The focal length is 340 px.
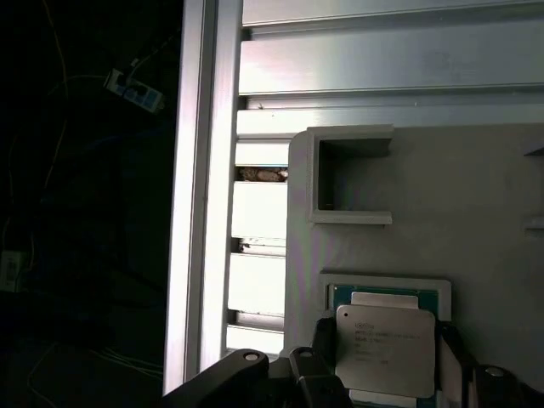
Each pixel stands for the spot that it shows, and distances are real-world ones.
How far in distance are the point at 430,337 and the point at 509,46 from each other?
140 mm

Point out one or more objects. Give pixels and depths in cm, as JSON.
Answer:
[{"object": "cpu", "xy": [387, 334], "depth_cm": 14.9}, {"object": "grey plastic plate", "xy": [484, 195], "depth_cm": 15.2}]

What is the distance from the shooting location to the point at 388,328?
0.490 feet

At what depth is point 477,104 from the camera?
160 mm

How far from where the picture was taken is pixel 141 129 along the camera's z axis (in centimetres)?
111.3

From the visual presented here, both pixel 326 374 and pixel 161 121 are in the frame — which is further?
pixel 161 121

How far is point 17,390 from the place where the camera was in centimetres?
119.7

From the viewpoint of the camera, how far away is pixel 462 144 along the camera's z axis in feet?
0.509

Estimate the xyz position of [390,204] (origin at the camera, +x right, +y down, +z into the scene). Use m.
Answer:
(0.058, -0.003, 0.162)

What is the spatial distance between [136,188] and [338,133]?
1.077m

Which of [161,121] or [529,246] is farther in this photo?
[161,121]

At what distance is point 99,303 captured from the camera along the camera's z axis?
112.0 cm

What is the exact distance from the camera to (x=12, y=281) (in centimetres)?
121.1

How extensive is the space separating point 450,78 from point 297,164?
8.6 cm

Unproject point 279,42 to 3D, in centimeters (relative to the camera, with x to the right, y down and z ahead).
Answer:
(0.5, -9.3, 18.5)

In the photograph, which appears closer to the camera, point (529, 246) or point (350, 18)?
point (529, 246)

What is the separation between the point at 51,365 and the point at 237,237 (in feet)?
4.382

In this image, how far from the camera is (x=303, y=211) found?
0.562 feet
